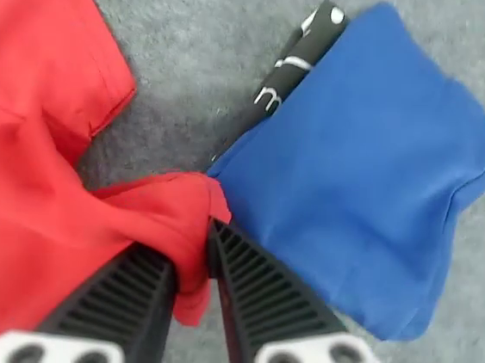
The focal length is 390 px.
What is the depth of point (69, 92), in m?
0.20
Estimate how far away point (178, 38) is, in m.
0.24
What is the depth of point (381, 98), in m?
0.24
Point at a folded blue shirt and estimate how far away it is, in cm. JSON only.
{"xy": [358, 191], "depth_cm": 23.4}
